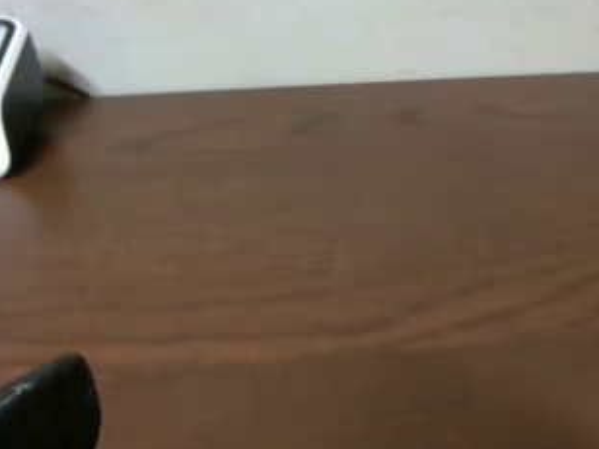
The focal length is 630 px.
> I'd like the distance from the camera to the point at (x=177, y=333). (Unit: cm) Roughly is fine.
34 cm
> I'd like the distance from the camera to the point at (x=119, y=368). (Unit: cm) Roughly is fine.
33 cm
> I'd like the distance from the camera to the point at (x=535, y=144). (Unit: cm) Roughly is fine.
46 cm
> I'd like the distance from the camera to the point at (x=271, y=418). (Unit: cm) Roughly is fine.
29 cm
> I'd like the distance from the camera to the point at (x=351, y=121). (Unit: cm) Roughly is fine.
52 cm
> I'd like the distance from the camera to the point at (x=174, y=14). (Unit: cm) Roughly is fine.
56 cm
